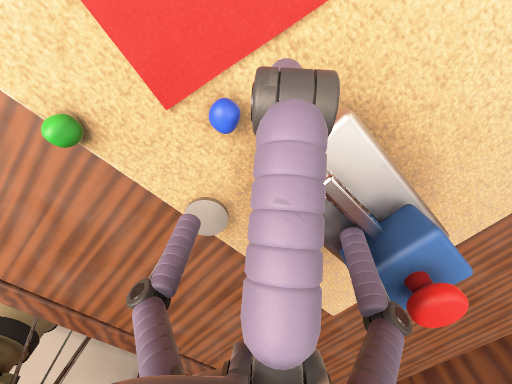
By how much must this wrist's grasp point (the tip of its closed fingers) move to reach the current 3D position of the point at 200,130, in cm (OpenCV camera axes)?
(-5.0, -4.4, 4.3)

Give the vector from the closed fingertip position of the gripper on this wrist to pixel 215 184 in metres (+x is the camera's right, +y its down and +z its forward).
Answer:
(-0.043, -0.005, 0.066)

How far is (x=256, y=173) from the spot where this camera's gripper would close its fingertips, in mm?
88

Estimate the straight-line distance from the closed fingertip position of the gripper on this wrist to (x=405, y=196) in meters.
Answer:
0.087

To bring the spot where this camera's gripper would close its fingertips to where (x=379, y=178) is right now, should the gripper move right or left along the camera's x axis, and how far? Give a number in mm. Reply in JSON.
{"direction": "right", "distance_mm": 64}

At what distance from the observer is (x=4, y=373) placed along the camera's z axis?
45.4cm

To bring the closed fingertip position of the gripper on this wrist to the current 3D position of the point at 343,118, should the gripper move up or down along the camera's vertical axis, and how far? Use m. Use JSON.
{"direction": "up", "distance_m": 0.038}

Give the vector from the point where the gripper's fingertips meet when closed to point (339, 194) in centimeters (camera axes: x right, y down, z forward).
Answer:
(3.6, 0.2, 0.0)

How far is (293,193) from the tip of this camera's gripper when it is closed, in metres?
0.092

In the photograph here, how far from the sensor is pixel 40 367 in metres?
1.235

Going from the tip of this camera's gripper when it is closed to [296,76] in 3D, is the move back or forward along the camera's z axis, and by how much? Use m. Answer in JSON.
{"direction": "back", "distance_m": 0.087}

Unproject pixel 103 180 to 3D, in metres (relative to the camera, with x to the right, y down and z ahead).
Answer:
(-0.132, -0.010, 0.206)

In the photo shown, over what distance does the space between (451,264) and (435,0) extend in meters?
0.155

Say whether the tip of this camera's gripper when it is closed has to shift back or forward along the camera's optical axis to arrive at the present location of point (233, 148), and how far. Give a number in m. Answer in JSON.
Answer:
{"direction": "forward", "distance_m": 0.051}

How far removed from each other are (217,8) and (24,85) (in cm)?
13.5

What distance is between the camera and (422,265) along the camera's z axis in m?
0.134

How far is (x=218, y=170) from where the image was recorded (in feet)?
0.624

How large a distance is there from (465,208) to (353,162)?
0.163 m

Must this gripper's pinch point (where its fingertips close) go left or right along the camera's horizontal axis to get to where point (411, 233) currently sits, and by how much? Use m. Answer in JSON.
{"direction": "right", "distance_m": 0.077}

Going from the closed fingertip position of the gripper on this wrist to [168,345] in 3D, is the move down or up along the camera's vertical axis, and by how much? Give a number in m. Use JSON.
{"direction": "down", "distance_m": 0.057}
